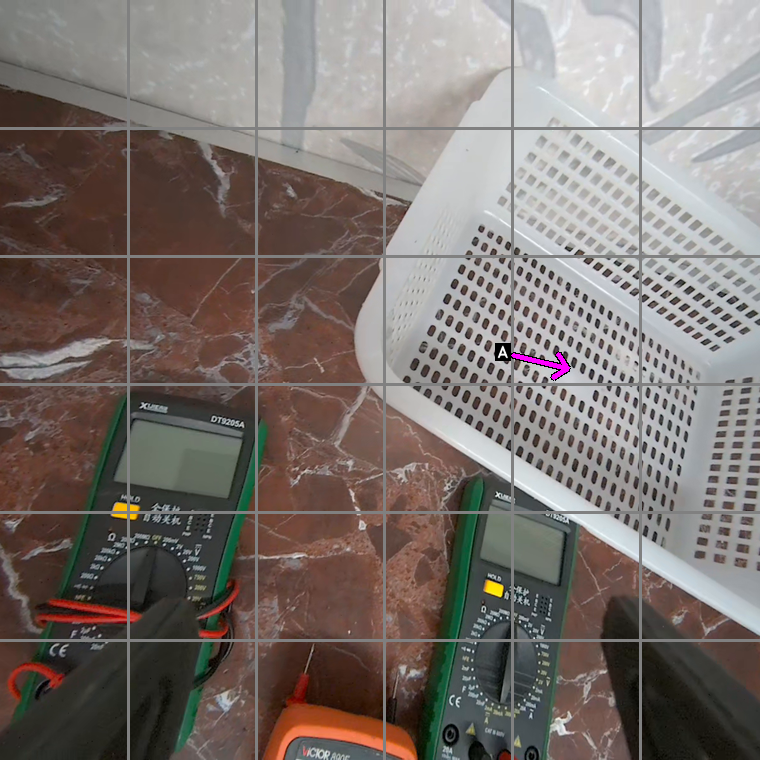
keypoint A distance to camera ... 15 inches
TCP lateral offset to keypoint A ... right 6 inches
